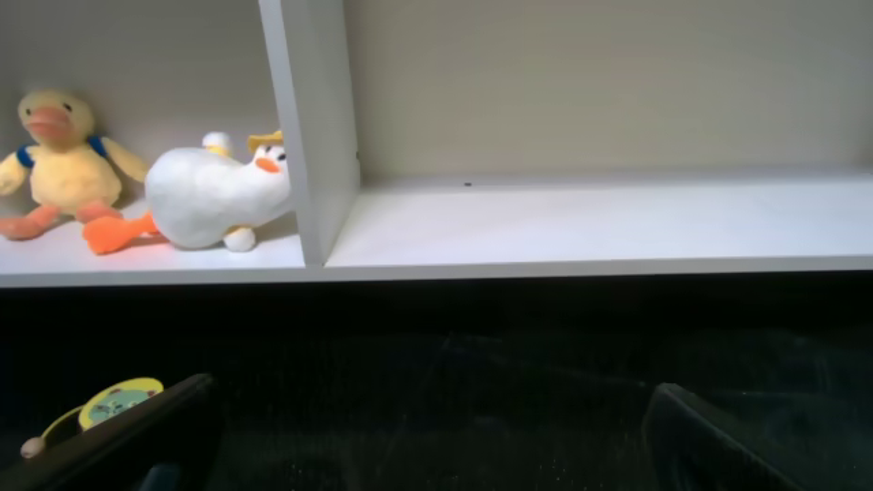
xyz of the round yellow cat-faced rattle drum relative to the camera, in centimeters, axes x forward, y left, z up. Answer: (32.1, 22.1, -10.4)
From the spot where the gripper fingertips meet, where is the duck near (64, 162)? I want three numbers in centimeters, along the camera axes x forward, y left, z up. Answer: (28.2, 31.8, 10.5)
